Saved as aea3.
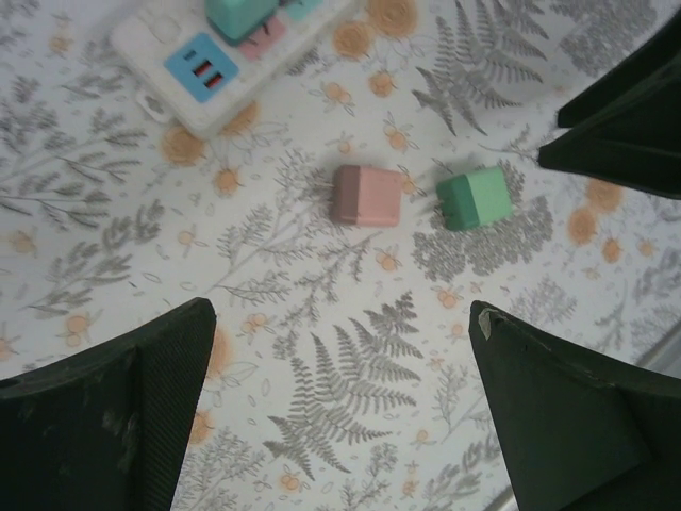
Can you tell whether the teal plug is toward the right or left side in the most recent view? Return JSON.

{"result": "right"}

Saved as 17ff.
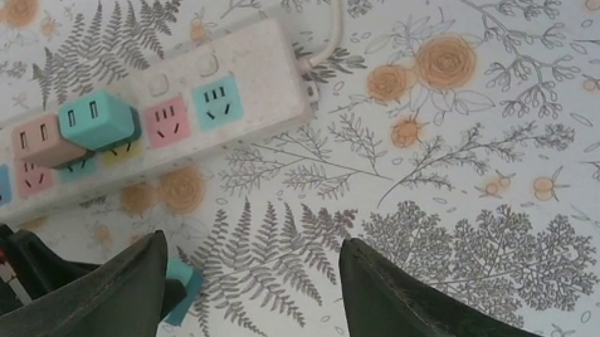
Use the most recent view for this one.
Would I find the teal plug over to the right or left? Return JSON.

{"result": "left"}

